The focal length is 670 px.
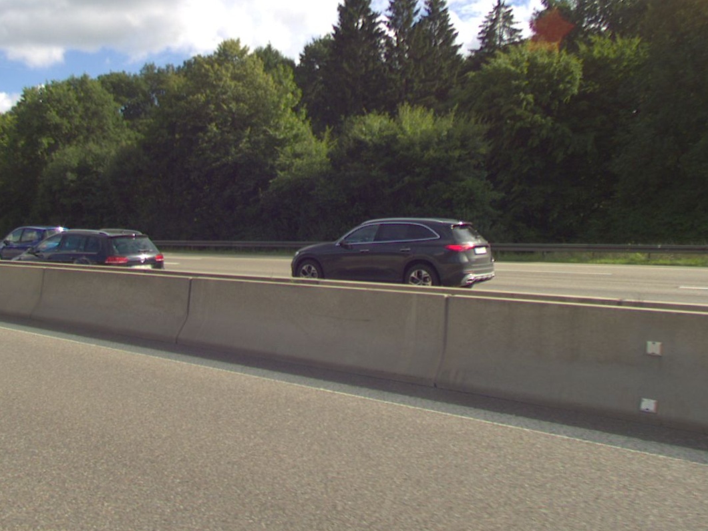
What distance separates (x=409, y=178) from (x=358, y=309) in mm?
34960

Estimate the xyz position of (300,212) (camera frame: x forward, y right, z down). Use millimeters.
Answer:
(42923, -3551, -3373)

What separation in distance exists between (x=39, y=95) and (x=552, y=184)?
4522cm

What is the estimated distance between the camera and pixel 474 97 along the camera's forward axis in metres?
50.5

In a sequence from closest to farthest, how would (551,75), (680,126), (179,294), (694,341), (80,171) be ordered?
(694,341) < (179,294) < (680,126) < (551,75) < (80,171)

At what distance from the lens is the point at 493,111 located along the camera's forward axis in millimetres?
46152

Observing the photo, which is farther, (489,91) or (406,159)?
(489,91)

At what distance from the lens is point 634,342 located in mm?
5498

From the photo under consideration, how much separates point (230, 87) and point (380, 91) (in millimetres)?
27421

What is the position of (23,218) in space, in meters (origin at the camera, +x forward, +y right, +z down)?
(65.22, -34.36, -4.70)

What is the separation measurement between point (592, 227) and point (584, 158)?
16.7ft

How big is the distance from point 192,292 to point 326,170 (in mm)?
33720

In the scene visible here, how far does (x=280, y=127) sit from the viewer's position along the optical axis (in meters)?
43.4

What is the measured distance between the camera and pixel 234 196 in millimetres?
44713

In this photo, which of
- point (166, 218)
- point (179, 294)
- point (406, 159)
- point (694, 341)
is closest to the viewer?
point (694, 341)

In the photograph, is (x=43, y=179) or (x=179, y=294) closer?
(x=179, y=294)

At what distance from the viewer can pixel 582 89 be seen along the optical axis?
48.0m

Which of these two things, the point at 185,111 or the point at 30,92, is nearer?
the point at 185,111

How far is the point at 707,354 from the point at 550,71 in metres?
44.6

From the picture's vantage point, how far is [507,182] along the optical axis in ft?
153

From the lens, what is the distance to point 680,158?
46.0m

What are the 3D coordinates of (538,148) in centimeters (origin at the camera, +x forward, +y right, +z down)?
(4786, 1248, -791)

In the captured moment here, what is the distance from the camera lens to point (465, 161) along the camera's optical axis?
37.8 m
